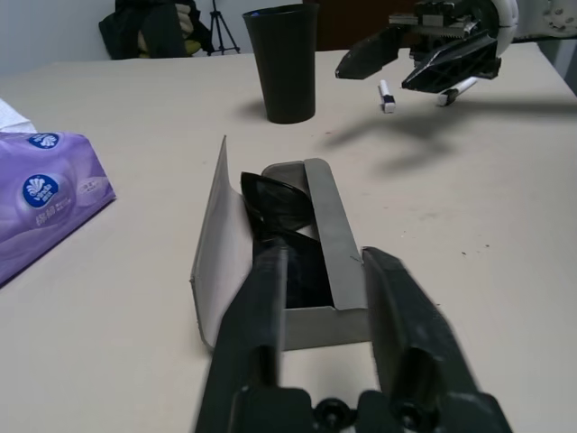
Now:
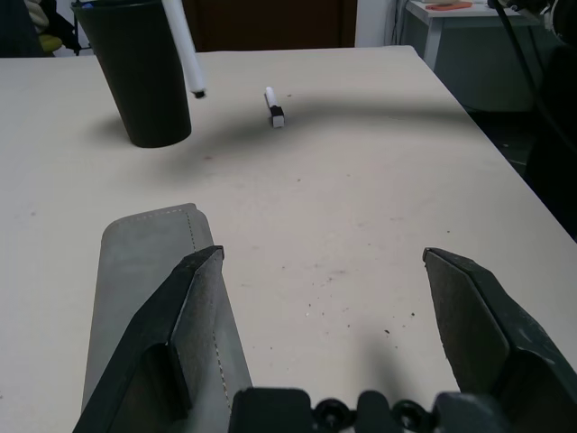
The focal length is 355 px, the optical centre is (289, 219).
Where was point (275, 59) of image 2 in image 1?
hidden
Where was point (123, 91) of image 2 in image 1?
[269, 78]
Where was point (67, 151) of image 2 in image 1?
[220, 124]
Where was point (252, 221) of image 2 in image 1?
[363, 178]
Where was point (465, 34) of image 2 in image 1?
out of view
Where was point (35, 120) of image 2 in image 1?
[195, 102]
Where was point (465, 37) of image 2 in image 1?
out of view
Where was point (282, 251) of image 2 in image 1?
[385, 199]
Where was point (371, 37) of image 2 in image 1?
hidden
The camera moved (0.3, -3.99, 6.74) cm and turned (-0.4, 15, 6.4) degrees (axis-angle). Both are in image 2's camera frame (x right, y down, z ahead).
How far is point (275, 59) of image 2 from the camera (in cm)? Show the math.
Same point in image 1: hidden, so can't triangulate
Depth ≈ 58.0 cm
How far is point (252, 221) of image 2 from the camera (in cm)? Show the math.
Same point in image 1: (363, 178)
Lens distortion: small
Corrected for the turn = (363, 178) rotated by (0.4, -15, -6.4) degrees = (264, 174)
Disparity in y = 174 - 221 = -47 px
Pixels from centre = 174 - 219 = -45 px
Depth = (focal length × move down - pixels from centre × move ahead) / disparity = (355 × (-3.99) - (-45) × 6.74) / (-47) = (-1416.45 - (-303.3)) / (-47) = -1113.15 / (-47) = 23.7 cm
